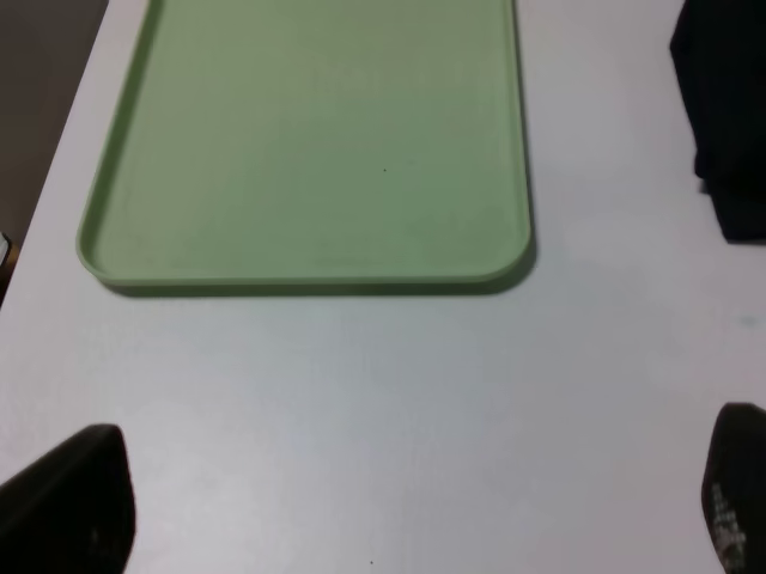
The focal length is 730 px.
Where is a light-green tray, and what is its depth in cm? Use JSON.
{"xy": [320, 144], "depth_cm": 47.7}
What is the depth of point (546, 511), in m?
0.35
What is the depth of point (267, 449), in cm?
37.2
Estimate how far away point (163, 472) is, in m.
0.37
